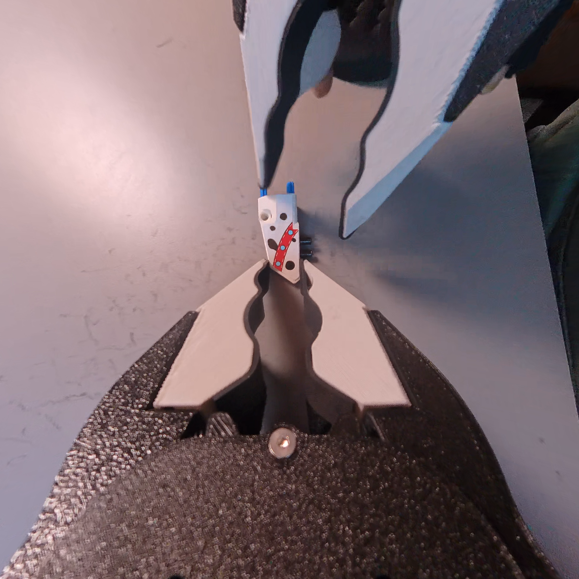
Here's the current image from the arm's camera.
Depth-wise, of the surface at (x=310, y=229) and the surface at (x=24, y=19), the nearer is the surface at (x=310, y=229).
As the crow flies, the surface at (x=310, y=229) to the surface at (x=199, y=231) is 7.3 cm.
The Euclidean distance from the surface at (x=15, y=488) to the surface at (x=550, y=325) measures 31.6 cm.
